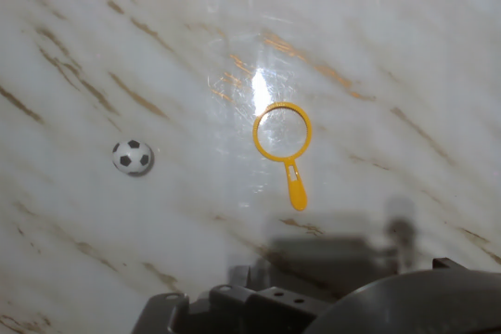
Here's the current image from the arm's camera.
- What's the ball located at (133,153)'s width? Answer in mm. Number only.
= 35
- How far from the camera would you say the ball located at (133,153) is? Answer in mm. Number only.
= 394
